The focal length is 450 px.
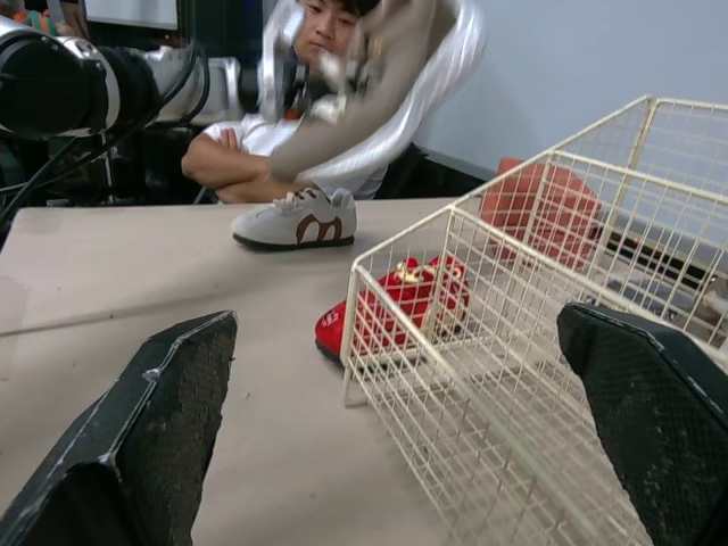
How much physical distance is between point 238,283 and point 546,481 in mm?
362

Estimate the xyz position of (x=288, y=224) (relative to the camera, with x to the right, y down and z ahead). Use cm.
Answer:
(-8.8, -6.2, 52.8)

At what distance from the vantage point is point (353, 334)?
290mm

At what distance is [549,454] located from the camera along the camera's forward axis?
0.284 meters

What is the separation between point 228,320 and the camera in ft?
0.315

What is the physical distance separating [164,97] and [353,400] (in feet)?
0.929

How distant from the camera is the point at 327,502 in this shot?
24.3 centimetres

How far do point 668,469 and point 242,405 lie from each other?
0.270 meters

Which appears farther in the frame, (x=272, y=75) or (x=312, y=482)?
(x=272, y=75)

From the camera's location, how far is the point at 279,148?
346 millimetres

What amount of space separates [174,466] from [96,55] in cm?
33.5

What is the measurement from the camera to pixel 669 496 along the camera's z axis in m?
0.067

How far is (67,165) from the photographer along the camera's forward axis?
0.368 meters

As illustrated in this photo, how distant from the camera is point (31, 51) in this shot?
26.2cm

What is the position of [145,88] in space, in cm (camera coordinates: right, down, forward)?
(-16.8, -14.7, 34.2)

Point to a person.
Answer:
[284, 135]

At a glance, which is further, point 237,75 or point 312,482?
point 237,75
